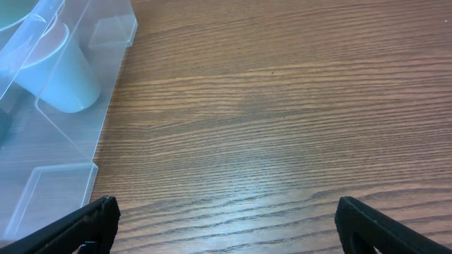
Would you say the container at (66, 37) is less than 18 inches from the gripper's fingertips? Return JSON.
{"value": true}
